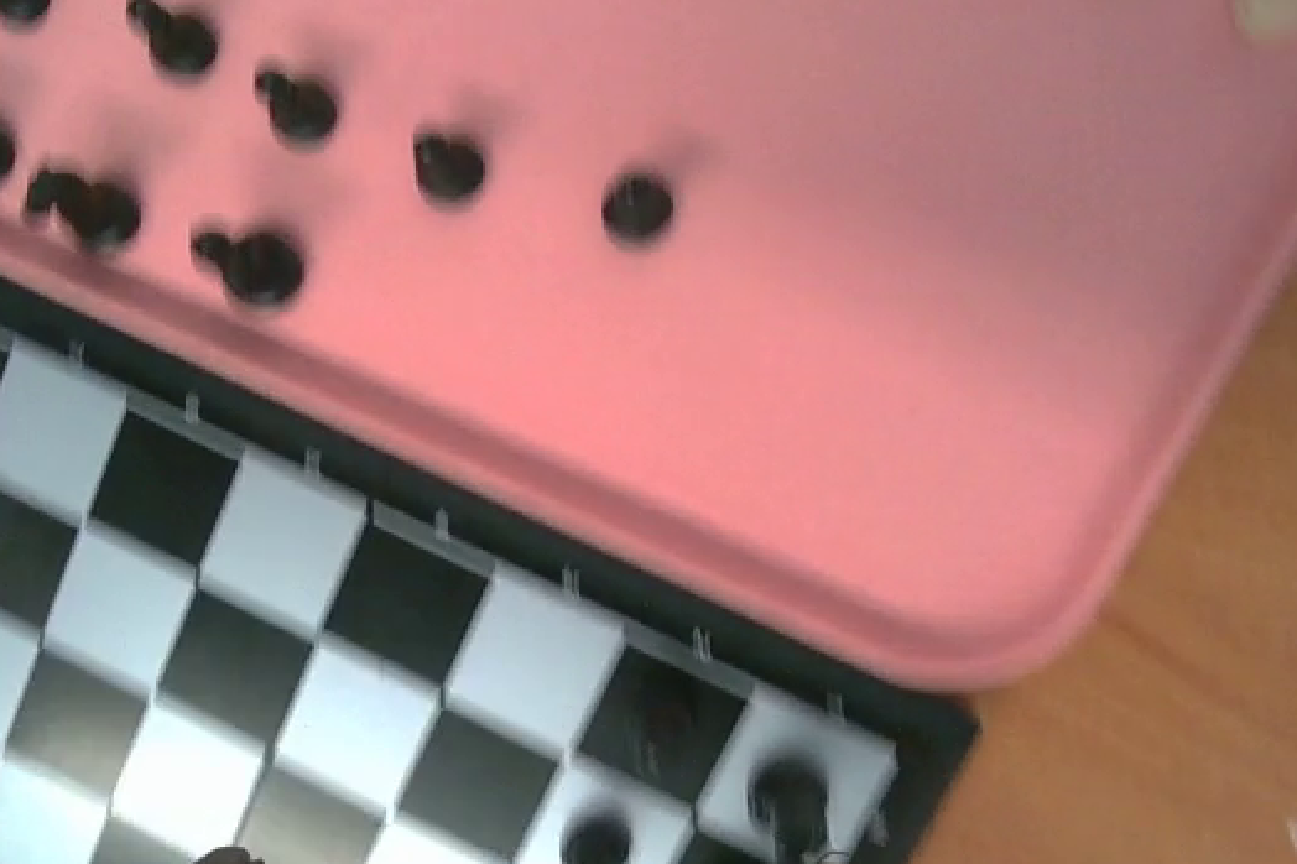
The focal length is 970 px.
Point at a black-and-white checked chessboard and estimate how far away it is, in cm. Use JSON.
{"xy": [102, 625], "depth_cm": 23.4}
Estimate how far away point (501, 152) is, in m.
0.22
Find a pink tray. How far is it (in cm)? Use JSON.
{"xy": [894, 394], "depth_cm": 21.4}
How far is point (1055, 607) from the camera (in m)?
0.21
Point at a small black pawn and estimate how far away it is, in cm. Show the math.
Location: (305, 112)
Edge pixels: (260, 98), (338, 120)
Size in pixels = sqrt((338 - 260)^2 + (120 - 98)^2) = 81 px
Actual size ≈ 1.8 cm
Distance = focal length * actual size / size in pixels = 970 * 1.8 / 81 = 21.6 cm
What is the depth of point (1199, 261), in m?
0.20
